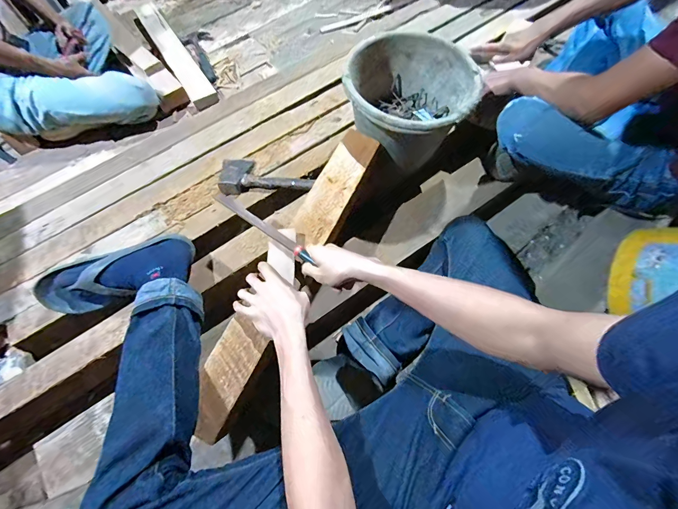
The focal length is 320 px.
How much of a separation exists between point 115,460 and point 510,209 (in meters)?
0.982

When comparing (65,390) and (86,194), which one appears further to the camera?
(86,194)

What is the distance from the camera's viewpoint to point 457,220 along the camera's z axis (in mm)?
772

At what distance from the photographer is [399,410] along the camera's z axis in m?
0.471

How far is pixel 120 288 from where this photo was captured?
633 mm

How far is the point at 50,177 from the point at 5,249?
42.0 centimetres

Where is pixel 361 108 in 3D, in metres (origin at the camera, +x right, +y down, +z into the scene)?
(0.045, -0.293, 0.650)

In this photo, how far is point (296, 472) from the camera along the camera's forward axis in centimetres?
36.7

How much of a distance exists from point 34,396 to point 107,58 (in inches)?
46.21

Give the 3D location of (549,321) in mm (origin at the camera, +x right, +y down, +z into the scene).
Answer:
(234, 74, 360)

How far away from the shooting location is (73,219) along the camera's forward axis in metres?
0.791

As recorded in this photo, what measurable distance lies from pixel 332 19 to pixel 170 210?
3.882 feet

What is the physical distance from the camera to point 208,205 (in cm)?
77.9

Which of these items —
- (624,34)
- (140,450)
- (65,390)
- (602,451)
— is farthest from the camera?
(624,34)

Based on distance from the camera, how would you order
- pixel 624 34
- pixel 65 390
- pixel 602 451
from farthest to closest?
pixel 624 34, pixel 65 390, pixel 602 451

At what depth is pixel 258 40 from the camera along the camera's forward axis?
135.3cm

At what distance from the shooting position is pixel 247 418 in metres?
0.676

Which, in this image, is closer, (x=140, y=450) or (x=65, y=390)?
(x=140, y=450)

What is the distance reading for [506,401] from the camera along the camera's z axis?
41.5cm

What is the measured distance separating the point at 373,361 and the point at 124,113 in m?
1.068

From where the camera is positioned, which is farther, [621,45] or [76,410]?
[621,45]

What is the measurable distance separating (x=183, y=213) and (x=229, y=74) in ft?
2.531

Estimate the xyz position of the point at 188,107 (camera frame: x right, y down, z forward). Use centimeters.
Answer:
(-54.4, -53.1, 116.7)
